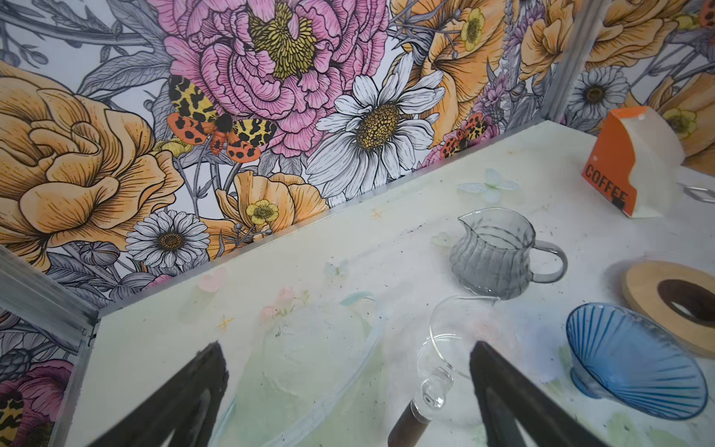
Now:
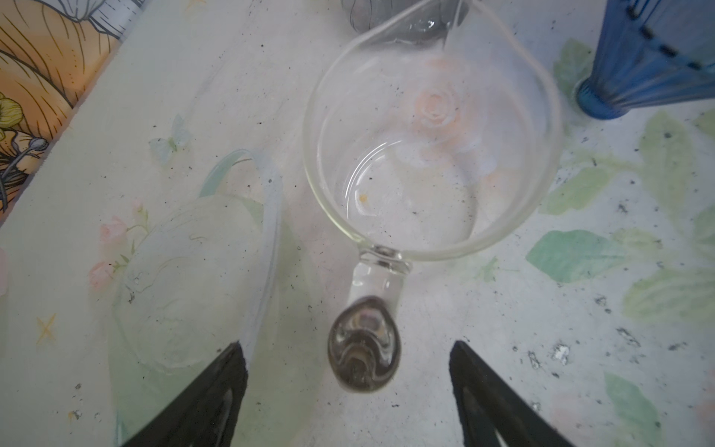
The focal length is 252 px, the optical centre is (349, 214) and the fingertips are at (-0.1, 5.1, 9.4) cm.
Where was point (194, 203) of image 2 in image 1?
[335, 305]
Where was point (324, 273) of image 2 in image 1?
[391, 387]
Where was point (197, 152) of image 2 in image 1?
[348, 281]
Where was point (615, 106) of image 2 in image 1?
[593, 390]
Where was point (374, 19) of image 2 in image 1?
[463, 274]
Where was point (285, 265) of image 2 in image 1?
[371, 368]
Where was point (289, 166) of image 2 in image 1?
[394, 316]
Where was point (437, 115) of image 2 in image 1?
[484, 336]
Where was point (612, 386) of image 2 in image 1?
out of view
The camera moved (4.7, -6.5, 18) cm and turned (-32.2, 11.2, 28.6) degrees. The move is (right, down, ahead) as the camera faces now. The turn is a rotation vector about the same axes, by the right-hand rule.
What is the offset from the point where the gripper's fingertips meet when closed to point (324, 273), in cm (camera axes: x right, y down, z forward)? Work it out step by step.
Same point in image 1: (391, 387)
Lens distortion: small, but non-square pixels can throw off triangulation
Depth by eye: about 18.5 cm
Right of the camera: about -1.8 cm
Down from the camera: about 4.0 cm
From the fingertips = (right, down, depth) - fingertips = (-1.8, 4.0, 18.5) - (-0.1, 5.1, 9.4) = (-1.7, -1.1, 9.1) cm
Between the fingers? no
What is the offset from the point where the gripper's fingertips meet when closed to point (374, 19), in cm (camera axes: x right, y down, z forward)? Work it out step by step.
Same point in image 1: (463, 274)
Lens distortion: small, but non-square pixels can throw off triangulation
Depth by eye: about 17.8 cm
Right of the camera: about 1.8 cm
Down from the camera: about -12.9 cm
From the fingertips = (right, down, depth) - fingertips = (1.8, -12.9, 17.8) - (-0.1, 5.1, 9.4) = (1.9, -18.0, 8.4) cm
Between the fingers? no
